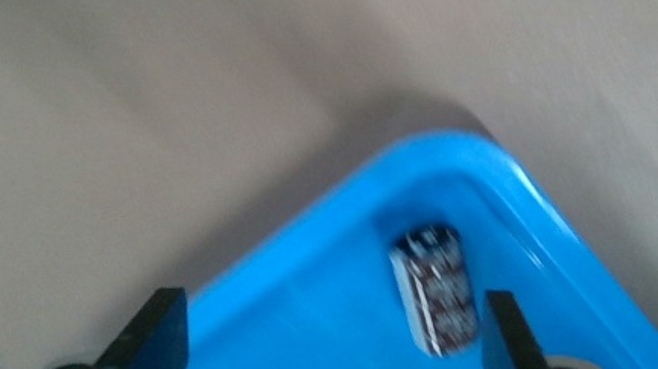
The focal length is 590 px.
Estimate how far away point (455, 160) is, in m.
0.21
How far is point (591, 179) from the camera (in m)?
0.25
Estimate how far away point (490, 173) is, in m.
0.21
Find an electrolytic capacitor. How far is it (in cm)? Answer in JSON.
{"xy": [424, 255], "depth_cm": 23.0}
